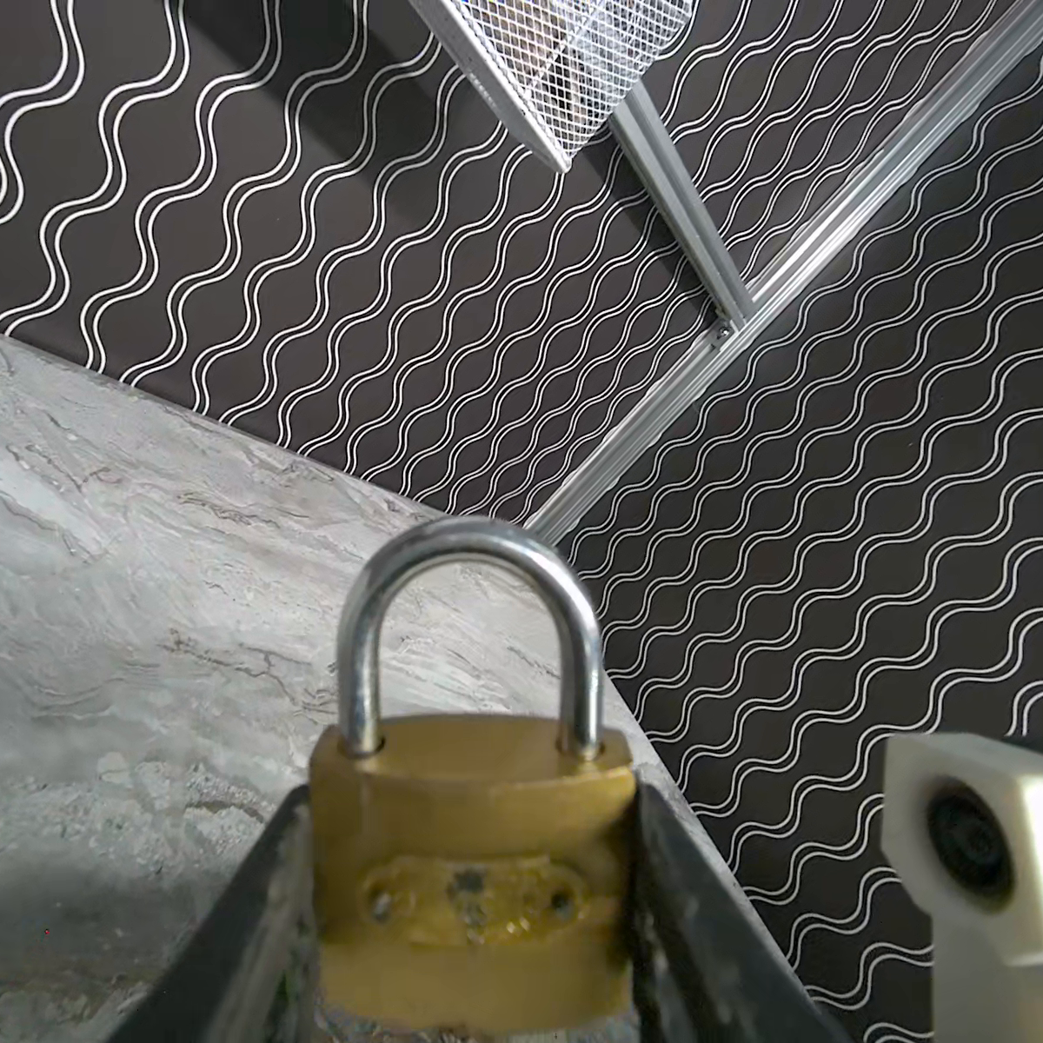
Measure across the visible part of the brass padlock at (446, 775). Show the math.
Actual size ≈ 4.6 cm
Edge pixels: (309, 775), (634, 775)
Apparent size = 634 - 309 = 325 px
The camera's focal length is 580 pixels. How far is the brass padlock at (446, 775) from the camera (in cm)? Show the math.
Distance from the camera = focal length * actual size / apparent size = 580 * 4.6 / 325 = 8.2 cm
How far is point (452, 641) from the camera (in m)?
0.496
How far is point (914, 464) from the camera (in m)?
0.598
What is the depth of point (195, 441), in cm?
43.5
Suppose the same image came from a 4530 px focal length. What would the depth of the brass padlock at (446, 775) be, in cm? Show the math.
Distance from the camera = focal length * actual size / apparent size = 4530 * 4.6 / 325 = 64.1 cm
